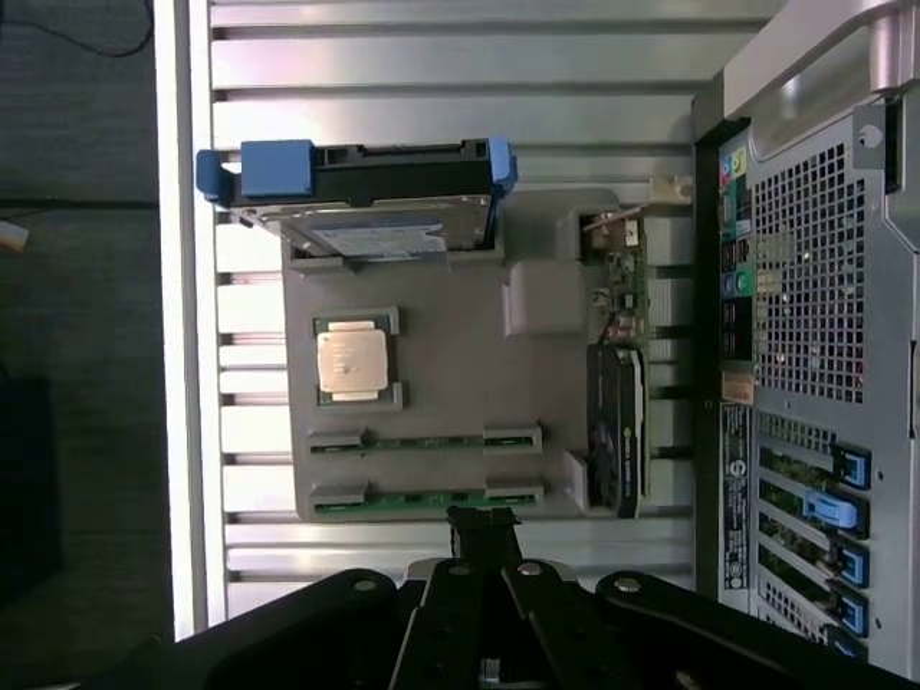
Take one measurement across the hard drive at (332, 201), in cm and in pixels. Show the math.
True size ≈ 11.1 cm
Opposite edges: (213, 202), (501, 200)
Size in pixels = √((501 − 213)² + (202 − 200)²) = 288 px
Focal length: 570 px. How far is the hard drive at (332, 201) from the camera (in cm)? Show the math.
Depth = focal length × true size ÷ size in pixels = 570 × 11.1 ÷ 288 = 22.0 cm
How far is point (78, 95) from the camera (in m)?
1.23
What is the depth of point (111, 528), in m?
1.24
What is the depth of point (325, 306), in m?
0.36
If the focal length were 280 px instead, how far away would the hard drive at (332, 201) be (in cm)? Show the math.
Depth = focal length × true size ÷ size in pixels = 280 × 11.1 ÷ 288 = 10.8 cm
